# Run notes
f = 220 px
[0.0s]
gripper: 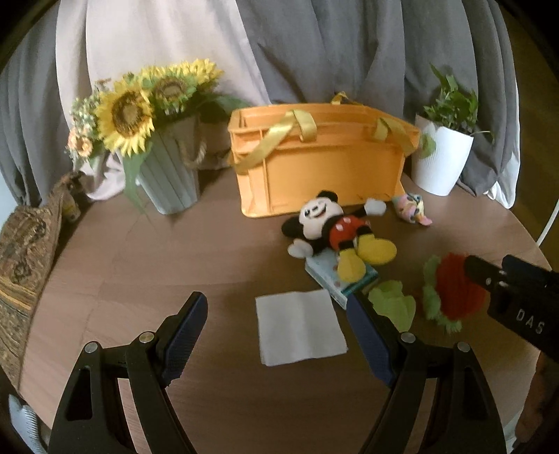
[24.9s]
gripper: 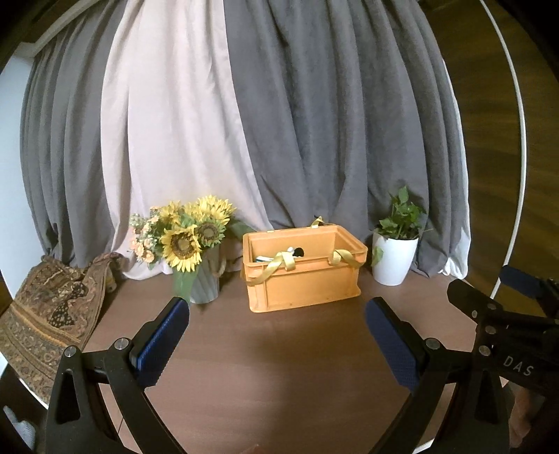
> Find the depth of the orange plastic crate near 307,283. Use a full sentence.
The photo places the orange plastic crate near 307,283 at a depth of 0.494 m.
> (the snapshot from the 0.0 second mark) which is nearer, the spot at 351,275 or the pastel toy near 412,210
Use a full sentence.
Out of the spot at 351,275 and the pastel toy near 412,210, closest to the camera is the spot at 351,275.
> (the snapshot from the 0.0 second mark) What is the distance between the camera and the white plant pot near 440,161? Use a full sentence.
The white plant pot near 440,161 lies at roughly 0.312 m from the camera.
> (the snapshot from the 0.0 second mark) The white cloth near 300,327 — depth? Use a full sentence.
Measured from the camera, the white cloth near 300,327 is 0.198 m away.
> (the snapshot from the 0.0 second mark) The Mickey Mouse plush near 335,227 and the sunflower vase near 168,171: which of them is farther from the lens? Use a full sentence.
When the Mickey Mouse plush near 335,227 and the sunflower vase near 168,171 are compared by camera distance, the farther is the sunflower vase.
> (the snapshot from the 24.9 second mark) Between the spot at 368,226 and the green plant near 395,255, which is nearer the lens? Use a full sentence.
Looking at the green plant near 395,255 and the spot at 368,226, what sits nearer the lens is the green plant near 395,255.
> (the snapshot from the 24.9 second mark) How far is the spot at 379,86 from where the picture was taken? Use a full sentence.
The distance between the lens and the spot at 379,86 is 0.468 m.
